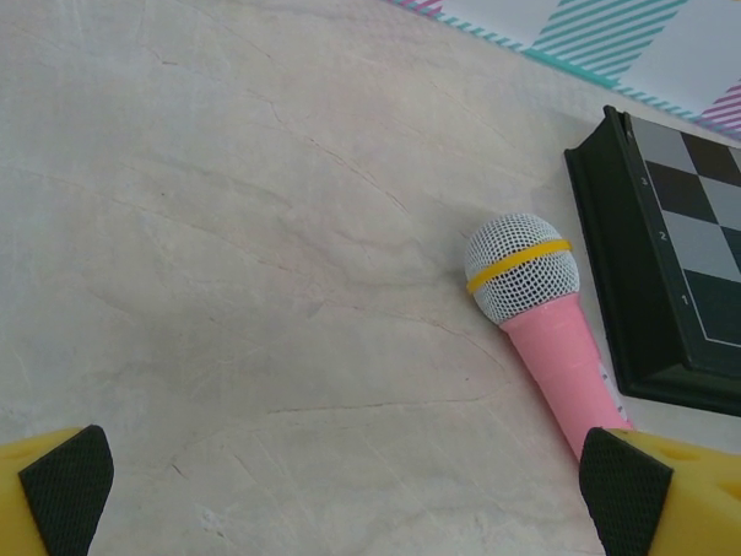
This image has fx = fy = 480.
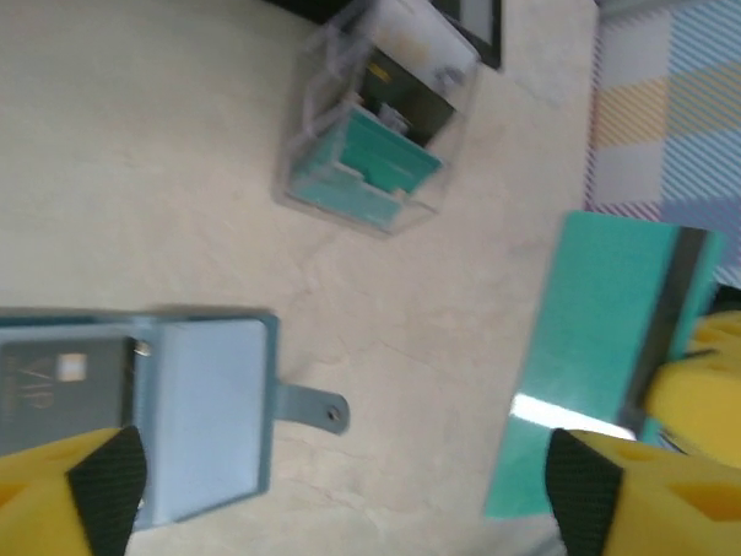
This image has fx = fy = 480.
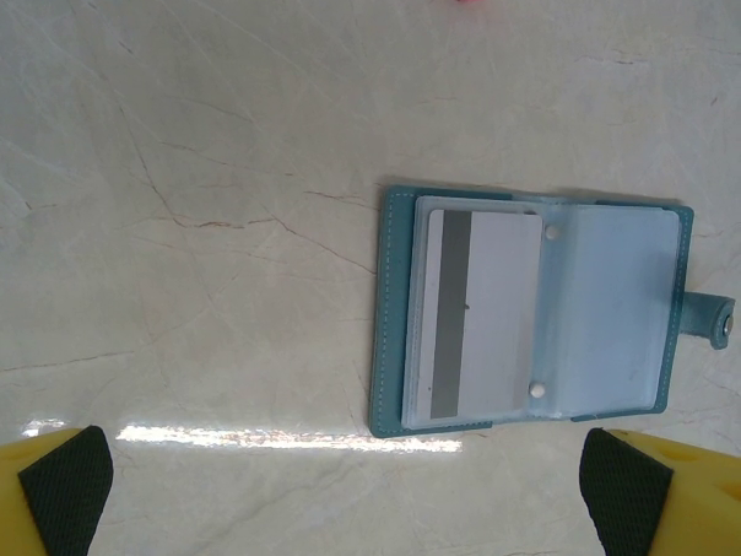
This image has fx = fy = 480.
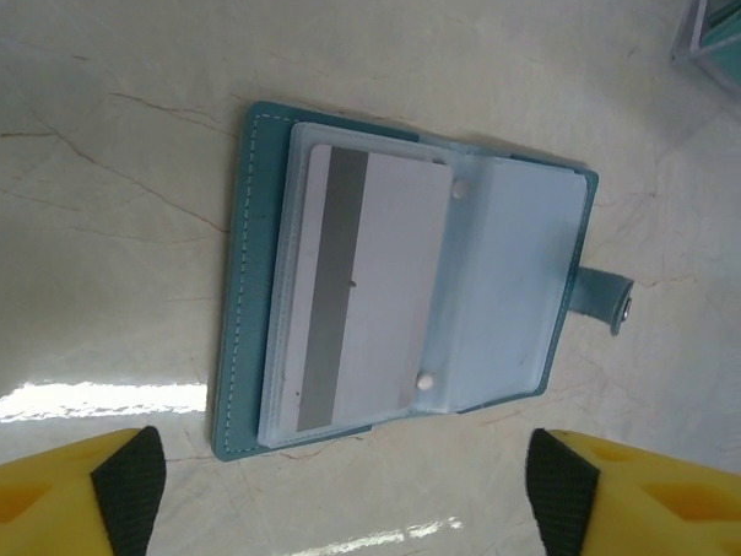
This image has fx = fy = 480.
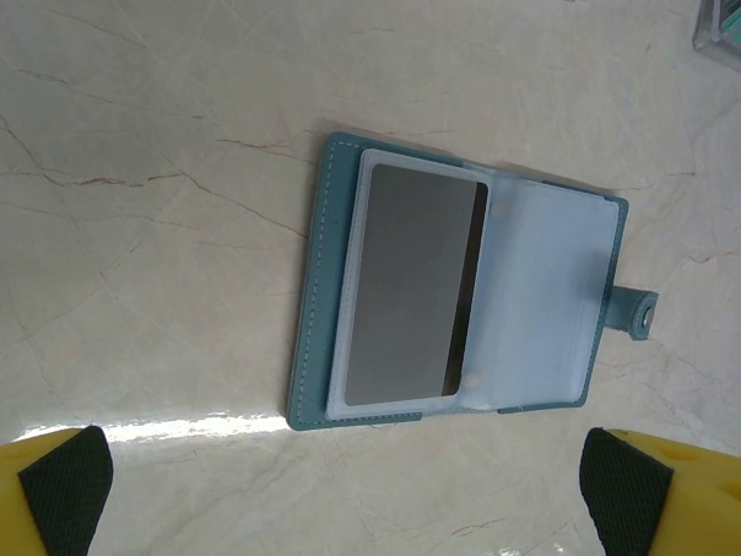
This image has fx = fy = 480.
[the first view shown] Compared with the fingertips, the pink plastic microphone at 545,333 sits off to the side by 9 cm right.
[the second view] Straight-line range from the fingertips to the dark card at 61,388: 15 cm.
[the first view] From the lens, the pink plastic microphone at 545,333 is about 21 cm away.
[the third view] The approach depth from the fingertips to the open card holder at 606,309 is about 12 cm.
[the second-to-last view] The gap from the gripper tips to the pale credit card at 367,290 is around 6 cm.
